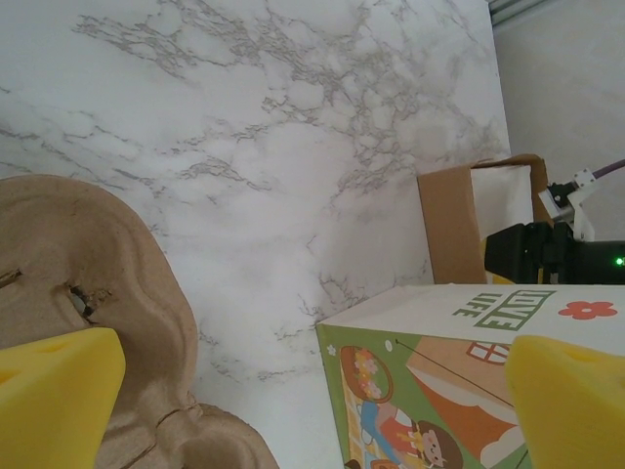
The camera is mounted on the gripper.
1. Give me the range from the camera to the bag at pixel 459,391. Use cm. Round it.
Approx. 21cm.
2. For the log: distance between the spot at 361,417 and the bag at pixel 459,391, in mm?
Approx. 89mm.
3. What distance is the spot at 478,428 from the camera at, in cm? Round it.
Approx. 20cm.
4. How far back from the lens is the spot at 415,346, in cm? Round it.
Approx. 22cm.
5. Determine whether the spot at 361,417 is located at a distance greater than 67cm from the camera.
Nope.
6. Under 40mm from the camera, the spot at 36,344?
Nope.
